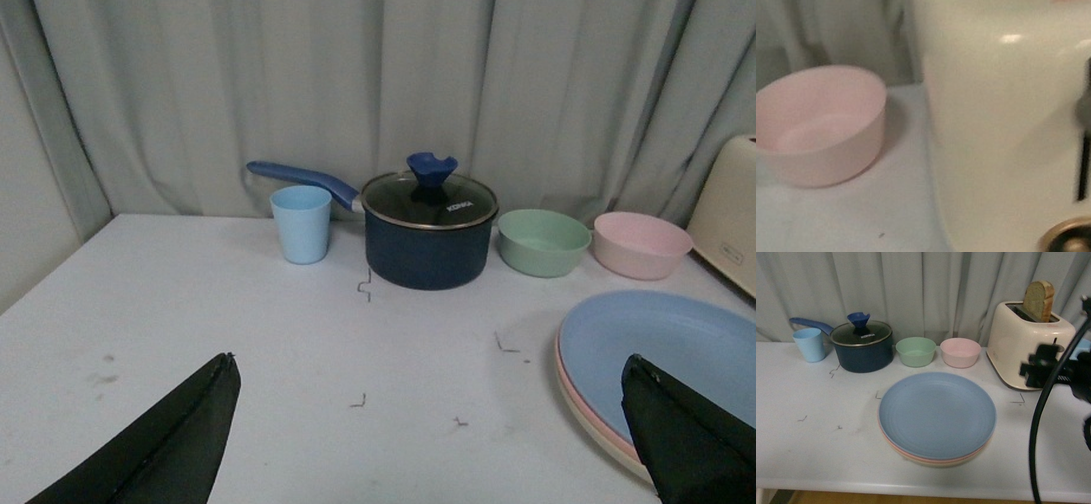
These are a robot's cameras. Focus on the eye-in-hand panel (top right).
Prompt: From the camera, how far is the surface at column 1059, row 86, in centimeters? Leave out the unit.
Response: 20.5

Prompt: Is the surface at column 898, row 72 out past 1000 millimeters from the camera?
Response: No.

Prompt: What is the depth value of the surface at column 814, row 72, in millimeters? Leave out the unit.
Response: 447

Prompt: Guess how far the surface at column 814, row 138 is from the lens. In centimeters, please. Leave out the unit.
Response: 44.7

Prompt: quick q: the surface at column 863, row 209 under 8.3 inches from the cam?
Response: No.

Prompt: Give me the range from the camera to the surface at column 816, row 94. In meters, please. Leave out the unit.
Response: 0.450

